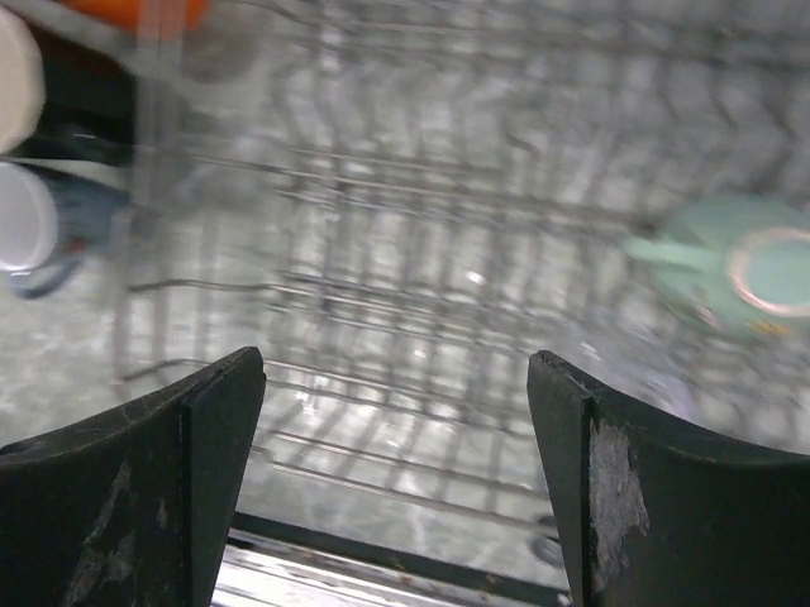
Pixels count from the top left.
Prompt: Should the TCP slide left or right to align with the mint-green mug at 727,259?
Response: Right.

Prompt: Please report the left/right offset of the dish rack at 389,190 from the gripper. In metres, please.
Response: About 0.015 metres left, I think.

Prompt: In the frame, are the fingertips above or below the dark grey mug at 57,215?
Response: The fingertips appear below the dark grey mug at 57,215 in the frame.

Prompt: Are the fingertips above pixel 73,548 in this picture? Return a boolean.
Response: True.

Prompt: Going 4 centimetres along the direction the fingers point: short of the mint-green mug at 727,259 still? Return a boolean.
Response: true

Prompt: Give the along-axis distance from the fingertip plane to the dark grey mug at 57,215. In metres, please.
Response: Roughly 0.155 metres ahead of the tips.

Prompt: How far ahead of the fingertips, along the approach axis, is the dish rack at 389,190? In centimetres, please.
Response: Around 19.8 centimetres to go.

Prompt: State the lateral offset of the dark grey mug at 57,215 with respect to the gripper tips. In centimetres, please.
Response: Roughly 22.2 centimetres left.

